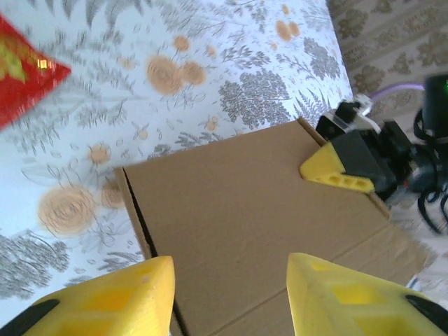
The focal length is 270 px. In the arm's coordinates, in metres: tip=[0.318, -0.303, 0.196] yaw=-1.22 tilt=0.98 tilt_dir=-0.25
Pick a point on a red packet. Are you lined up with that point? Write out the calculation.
Red packet: pixel (25, 64)
Going straight down, the gripper lands at: (93, 260)
Offset right in the picture ≈ -0.072 m
Offset up in the picture ≈ 0.149 m
Picture right, in the arm's axes = (cos(yaw), sin(yaw)) = (cos(-1.22), sin(-1.22)) = (0.344, -0.939)
Picture up, in the arm's axes = (-sin(yaw), cos(yaw)) = (0.939, 0.344)
Move = offset right * picture right + offset up * picture up = -0.072 * (0.344, -0.939) + 0.149 * (0.939, 0.344) = (0.115, 0.119) m
Target = tip + move = (0.318, -0.303) + (0.115, 0.119) = (0.433, -0.184) m
Length of the move = sqrt(0.115^2 + 0.119^2) = 0.165 m
Lined up (within 0.02 m)? 0.165 >= 0.02, so no
